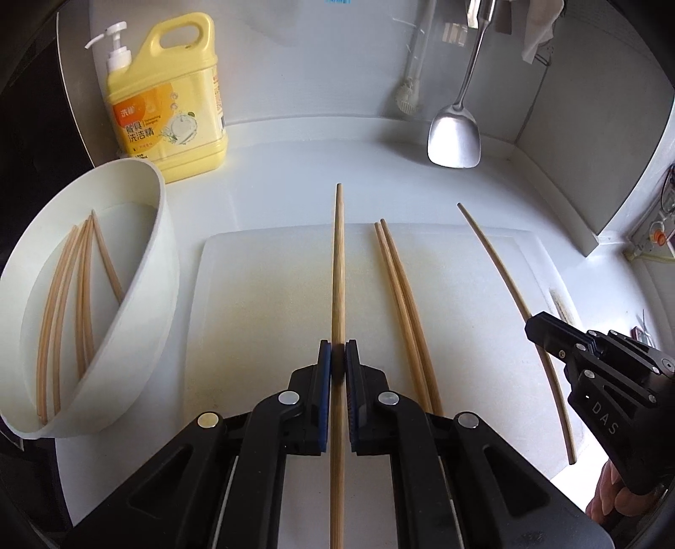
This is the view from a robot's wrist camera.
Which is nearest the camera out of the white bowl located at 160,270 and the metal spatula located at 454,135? The white bowl.
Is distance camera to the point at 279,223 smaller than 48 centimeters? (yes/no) Yes.
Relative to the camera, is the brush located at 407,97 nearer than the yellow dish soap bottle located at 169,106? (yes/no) No.
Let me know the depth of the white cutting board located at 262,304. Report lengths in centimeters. 18.5 centimeters.
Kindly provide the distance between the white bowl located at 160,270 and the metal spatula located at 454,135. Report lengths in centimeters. 37.8 centimeters.
